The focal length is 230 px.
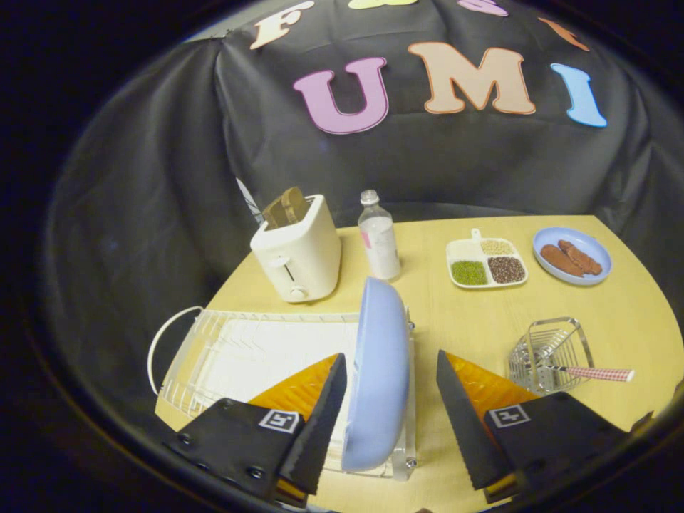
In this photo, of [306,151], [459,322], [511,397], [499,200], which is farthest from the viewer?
[306,151]

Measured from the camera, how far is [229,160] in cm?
75.0

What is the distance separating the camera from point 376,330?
0.348 ft

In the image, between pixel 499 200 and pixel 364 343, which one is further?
pixel 499 200

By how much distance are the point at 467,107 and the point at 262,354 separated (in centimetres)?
86.1

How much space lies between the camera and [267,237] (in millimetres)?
421

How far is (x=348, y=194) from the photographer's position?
81.6 cm

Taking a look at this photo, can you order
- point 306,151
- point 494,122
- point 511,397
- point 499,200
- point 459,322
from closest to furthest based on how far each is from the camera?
point 511,397 → point 459,322 → point 494,122 → point 499,200 → point 306,151

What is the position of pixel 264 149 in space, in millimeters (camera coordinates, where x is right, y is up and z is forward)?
(-307, 443, 741)

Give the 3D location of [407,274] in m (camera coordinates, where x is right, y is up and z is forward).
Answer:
(0.132, -0.042, 0.460)

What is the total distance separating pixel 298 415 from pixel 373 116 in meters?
0.780

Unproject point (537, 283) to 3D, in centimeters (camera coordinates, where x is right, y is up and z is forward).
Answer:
(35.8, -5.5, 31.9)

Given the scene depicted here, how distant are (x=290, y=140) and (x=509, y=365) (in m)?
0.904

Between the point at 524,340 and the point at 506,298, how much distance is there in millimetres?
157

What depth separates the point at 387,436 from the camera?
0.075 metres

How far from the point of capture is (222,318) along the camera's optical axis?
0.483m

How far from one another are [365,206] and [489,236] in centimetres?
32.6

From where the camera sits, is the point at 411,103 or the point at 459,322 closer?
the point at 459,322

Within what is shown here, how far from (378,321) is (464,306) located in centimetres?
30.4

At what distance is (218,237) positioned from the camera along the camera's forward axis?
77.4cm

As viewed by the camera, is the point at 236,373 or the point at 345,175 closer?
the point at 236,373

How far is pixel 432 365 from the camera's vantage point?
0.279 metres

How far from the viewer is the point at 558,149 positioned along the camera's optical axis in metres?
0.399
